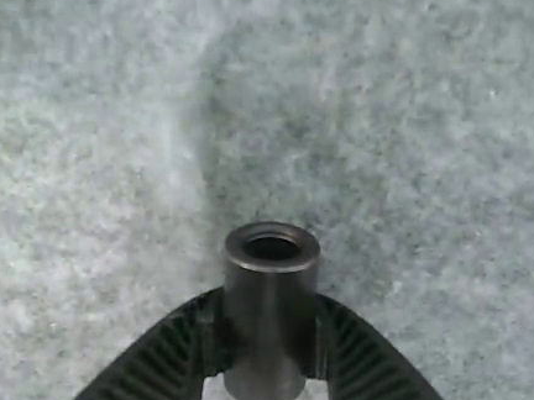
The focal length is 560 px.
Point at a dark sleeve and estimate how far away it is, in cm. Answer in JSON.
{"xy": [271, 293], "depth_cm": 10.6}
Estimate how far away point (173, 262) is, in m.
0.130
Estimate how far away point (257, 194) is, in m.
0.125
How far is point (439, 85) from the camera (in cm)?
11.8
